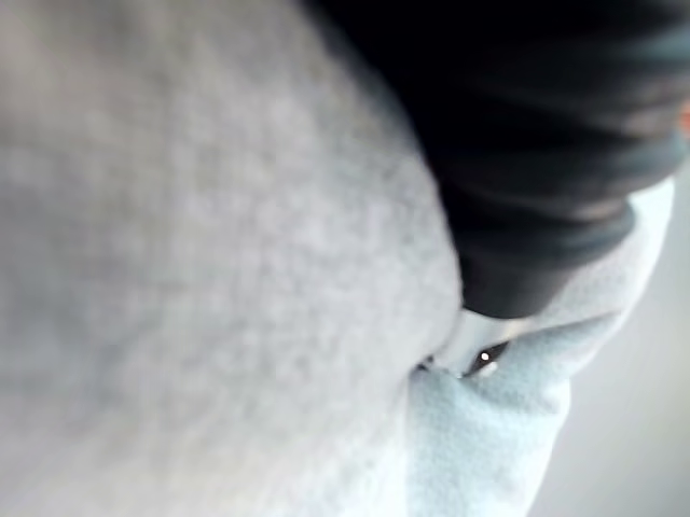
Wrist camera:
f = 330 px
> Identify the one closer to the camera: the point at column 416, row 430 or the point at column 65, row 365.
the point at column 65, row 365
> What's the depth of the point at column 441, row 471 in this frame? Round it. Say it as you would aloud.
nine centimetres
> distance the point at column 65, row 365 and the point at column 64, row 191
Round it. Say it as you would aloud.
two centimetres
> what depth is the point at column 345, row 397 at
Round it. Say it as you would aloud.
seven centimetres
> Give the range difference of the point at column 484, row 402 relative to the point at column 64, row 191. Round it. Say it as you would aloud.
five centimetres
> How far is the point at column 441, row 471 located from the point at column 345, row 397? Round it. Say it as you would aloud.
five centimetres
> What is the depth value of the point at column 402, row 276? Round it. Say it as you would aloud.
seven centimetres
